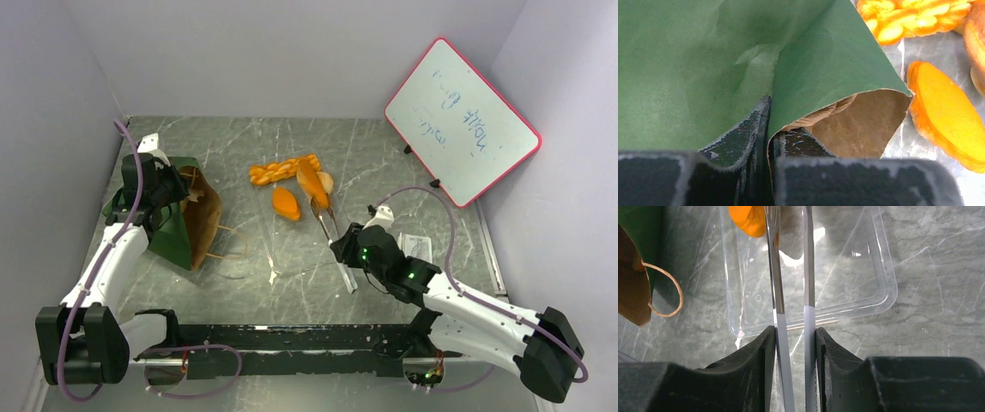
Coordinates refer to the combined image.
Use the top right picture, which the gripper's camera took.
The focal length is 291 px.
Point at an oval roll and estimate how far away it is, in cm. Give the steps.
Pixel: (949, 116)
Edges: (927, 139), (967, 97)
Apparent size = sqrt((967 - 927)^2 + (139 - 97)^2) = 58 px
Real size ≈ 6.9 cm
Distance from the camera = focal length * real size / apparent size = 291 * 6.9 / 58 = 34.6 cm
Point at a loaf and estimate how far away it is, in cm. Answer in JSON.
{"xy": [919, 12], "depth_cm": 36.2}
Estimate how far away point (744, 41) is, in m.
0.249
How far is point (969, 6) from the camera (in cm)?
38.5
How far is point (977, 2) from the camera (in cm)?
39.3
